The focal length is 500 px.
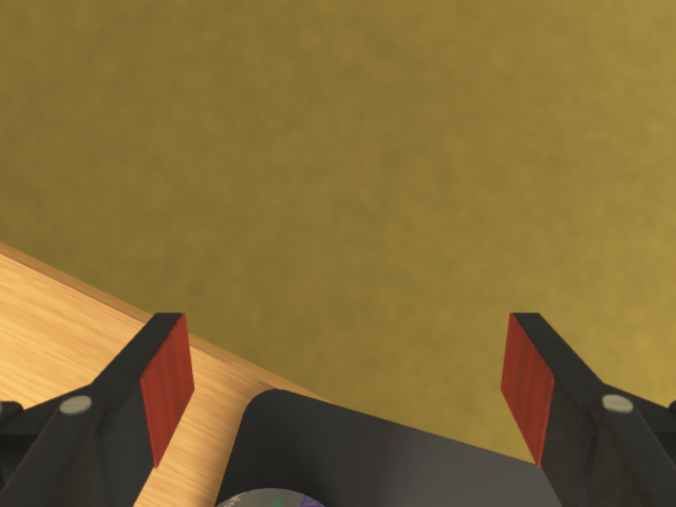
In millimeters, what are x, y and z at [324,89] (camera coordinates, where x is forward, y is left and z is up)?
(1228, 31, 400)

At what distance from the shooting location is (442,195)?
3.818 feet

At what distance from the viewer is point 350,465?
0.666 feet

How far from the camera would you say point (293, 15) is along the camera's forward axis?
127.1cm

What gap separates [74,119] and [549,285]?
1.184m

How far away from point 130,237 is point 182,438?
1.054 m

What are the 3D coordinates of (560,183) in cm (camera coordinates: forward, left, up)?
(115.9, -51.8, 16.4)

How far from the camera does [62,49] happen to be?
1.276m

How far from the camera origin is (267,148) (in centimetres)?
120.3

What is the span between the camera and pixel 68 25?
4.228ft

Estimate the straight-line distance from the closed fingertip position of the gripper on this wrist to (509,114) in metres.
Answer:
1.201

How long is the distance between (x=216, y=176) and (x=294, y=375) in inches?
19.45

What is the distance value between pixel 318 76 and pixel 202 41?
307 millimetres

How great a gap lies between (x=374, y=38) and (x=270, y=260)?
0.610 meters

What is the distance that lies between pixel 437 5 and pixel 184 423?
129.8cm

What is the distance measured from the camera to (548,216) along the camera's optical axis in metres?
1.144

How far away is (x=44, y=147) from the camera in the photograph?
1225 millimetres

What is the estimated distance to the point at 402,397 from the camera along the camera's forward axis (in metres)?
1.079

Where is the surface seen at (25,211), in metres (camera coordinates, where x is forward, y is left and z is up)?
(1.195, 0.726, 0.097)
